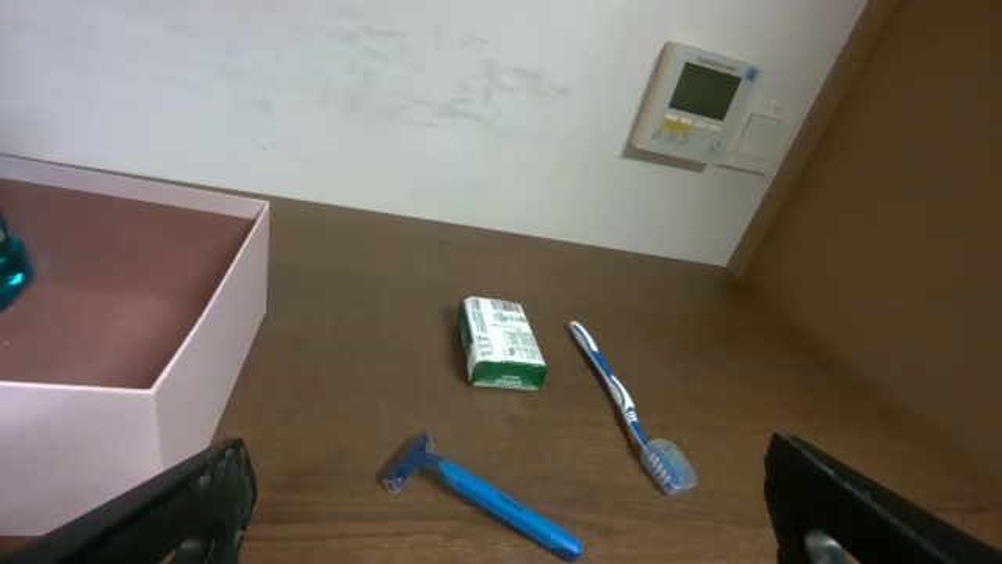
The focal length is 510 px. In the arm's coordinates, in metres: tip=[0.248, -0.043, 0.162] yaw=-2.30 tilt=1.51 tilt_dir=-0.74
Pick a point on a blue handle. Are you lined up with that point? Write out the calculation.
Blue handle: at (467, 484)
Going straight down, the gripper lands: below the image
Error right in the image ≈ 0.022 m
Error up in the image ≈ 0.133 m
Image right, in the arm's axes = (cos(yaw), sin(yaw)) = (cos(-2.30), sin(-2.30)) = (-0.666, -0.746)
Image up, in the arm's axes = (-sin(yaw), cos(yaw)) = (0.746, -0.666)
Move = error right × image right + error up × image up = 0.022 × (-0.666, -0.746) + 0.133 × (0.746, -0.666) = (0.085, -0.105) m
Target = tip + move = (0.248, -0.043) + (0.085, -0.105) = (0.333, -0.148) m
Distance to move = √(0.085² + (-0.105)²) = 0.135 m
Lined up (within 0.02 m)? 0.135 ≥ 0.02, so no
